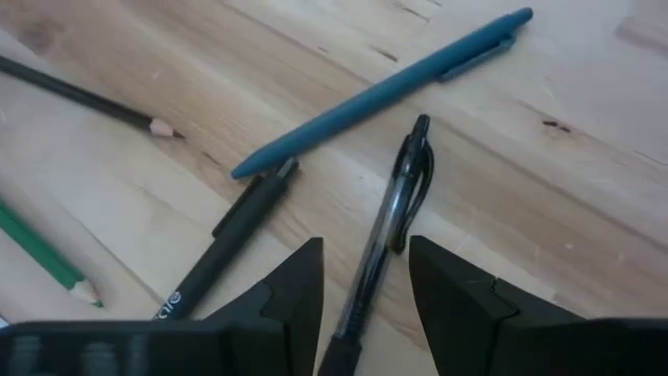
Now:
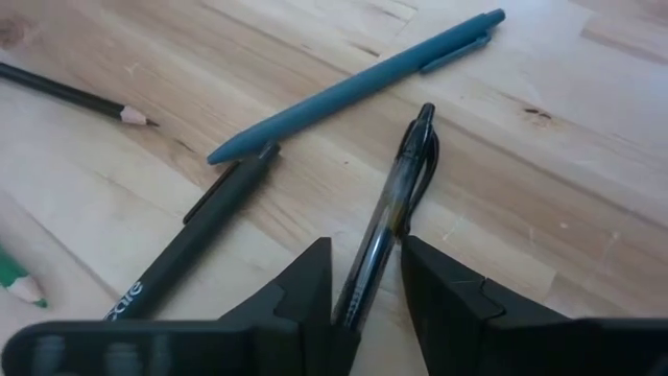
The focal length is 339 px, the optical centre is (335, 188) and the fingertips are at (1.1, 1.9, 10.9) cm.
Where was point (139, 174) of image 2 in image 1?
[170, 186]
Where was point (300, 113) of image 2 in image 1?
[318, 126]
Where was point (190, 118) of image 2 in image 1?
[215, 129]
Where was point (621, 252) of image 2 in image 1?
[624, 273]
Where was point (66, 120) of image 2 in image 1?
[100, 130]
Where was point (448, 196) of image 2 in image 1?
[459, 215]
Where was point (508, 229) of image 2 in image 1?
[514, 248]
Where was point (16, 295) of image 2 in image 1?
[77, 297]
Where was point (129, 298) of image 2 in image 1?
[170, 306]
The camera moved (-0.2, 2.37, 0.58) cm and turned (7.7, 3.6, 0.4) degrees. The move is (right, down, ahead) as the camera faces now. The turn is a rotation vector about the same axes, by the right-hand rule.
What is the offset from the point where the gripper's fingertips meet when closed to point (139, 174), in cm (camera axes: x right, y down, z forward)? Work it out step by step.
Same point in image 1: (170, 186)
Lens distortion: small
Corrected for the turn = (170, 186) rotated by (-7.7, -3.6, -0.4) degrees = (141, 234)
Parallax in y = 234 - 174 = 60 px
Pixels from centre = 234 - 188 = 46 px
Depth = (focal length · move down - pixels from centre · move ahead) / parallax = (339 · 2.37 - 46 · 0.58) / 60 = (803.43 - 26.68) / 60 = 776.75 / 60 = 12.9 cm
Right of the camera = (x - centre x) · depth / focal length = (139 - 335) · 12.9 / 339 = -7.5 cm
Down from the camera = (y - centre y) · depth / focal length = (174 - 188) · 12.9 / 339 = -0.5 cm
From the fingertips = (right, down, depth) - fingertips = (-7.5, -0.5, 12.9) - (1.1, 1.9, 10.9) = (-8.6, -2.4, 2.0) cm
Is that point where the fingertips would close? no
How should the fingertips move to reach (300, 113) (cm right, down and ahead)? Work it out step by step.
Same point in image 1: (318, 126)
Lens distortion: small
Corrected for the turn = (318, 126) rotated by (-7.7, -3.6, -0.4) degrees = (297, 172)
Parallax in y = 172 - 113 = 59 px
Pixels from centre = 172 - 188 = -16 px
Depth = (focal length · move down - pixels from centre · move ahead) / parallax = (339 · 2.37 - (-16) · 0.58) / 59 = (803.43 - (-9.28)) / 59 = 812.71 / 59 = 13.8 cm
Right of the camera = (x - centre x) · depth / focal length = (300 - 335) · 13.8 / 339 = -1.4 cm
Down from the camera = (y - centre y) · depth / focal length = (113 - 188) · 13.8 / 339 = -3.1 cm
From the fingertips = (right, down, depth) - fingertips = (-1.4, -3.1, 13.8) - (1.1, 1.9, 10.9) = (-2.5, -5.0, 2.9) cm
Is that point where the fingertips would close? no
